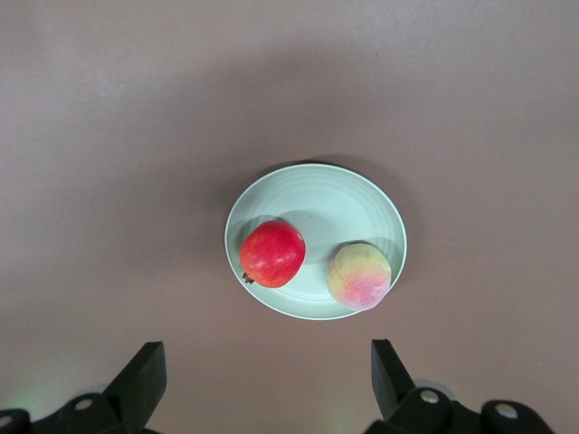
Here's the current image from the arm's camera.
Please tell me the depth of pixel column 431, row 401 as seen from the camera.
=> 10.0 cm
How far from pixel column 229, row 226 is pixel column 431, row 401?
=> 36.3 cm
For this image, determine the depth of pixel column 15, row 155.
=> 46.5 cm
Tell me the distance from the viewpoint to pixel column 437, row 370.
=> 52.7 cm
